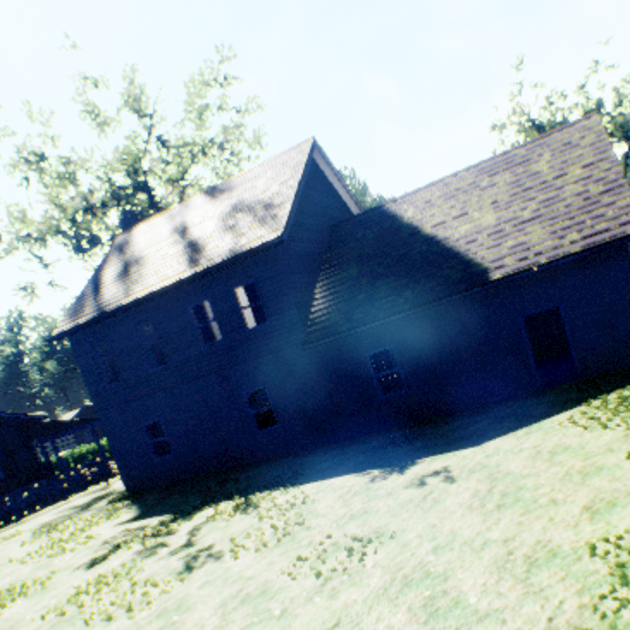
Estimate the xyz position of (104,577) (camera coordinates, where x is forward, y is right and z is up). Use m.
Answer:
(10.93, -4.18, -5.27)

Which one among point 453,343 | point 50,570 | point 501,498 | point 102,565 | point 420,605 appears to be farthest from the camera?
point 453,343

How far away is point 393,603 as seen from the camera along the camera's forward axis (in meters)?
5.69

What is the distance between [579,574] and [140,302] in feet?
61.3

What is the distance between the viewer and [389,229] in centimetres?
2069

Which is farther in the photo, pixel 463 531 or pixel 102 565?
pixel 102 565

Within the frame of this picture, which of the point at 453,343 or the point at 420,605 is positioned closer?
the point at 420,605

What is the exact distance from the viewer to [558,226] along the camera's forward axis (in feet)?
51.1

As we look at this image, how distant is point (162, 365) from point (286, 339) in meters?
5.52

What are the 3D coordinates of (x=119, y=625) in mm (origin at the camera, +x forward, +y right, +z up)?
(7984, -2884, -4617)

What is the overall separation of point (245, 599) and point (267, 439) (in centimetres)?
1240

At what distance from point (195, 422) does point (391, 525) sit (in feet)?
46.1

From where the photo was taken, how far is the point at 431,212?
20.0 meters

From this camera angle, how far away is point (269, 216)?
2015 cm

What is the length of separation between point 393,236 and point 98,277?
524 inches

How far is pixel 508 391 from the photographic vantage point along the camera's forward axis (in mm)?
15662

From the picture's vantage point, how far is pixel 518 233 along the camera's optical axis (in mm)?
16338

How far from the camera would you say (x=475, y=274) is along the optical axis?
16.0 meters

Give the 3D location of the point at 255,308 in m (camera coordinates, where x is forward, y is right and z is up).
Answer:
(19.86, -1.98, 0.11)

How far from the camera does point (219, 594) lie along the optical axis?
25.7 ft

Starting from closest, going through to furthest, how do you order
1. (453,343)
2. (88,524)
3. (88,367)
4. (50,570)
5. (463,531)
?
(463,531)
(50,570)
(453,343)
(88,524)
(88,367)

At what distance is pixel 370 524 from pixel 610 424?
4.93m

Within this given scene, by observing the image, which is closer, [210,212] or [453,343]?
[453,343]
